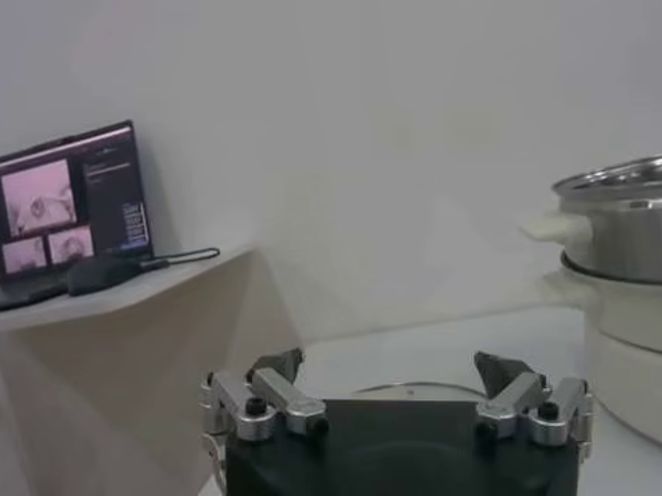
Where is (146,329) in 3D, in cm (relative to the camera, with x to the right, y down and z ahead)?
(-36.7, 16.3, 92.3)

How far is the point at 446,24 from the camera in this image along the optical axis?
0.68m

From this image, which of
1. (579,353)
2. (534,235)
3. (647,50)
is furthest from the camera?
(647,50)

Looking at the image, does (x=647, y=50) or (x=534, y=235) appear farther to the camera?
(x=647, y=50)

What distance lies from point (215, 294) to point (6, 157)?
0.48 metres

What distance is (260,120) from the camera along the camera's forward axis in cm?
78.9

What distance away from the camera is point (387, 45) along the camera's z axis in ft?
2.34

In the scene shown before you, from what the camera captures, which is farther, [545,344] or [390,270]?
[390,270]

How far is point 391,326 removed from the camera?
2.587ft

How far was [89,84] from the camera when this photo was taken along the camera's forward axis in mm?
870

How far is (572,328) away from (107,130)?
2.778ft

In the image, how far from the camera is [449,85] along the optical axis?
0.69 metres

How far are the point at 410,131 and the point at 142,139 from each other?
499 millimetres

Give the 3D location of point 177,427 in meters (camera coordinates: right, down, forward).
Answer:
(-0.315, 0.371, 0.944)

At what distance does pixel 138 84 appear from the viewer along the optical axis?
33.18 inches

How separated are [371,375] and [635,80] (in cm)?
58.9

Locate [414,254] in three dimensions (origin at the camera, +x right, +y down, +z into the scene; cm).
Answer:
(14.4, 1.0, 75.1)

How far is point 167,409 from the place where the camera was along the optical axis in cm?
94.2

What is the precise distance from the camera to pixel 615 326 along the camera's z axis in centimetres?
35.0

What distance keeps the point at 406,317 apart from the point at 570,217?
0.44 metres

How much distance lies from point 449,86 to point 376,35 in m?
0.14

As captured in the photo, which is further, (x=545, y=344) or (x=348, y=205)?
(x=348, y=205)

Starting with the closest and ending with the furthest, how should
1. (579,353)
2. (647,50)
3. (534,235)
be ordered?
1. (534,235)
2. (579,353)
3. (647,50)
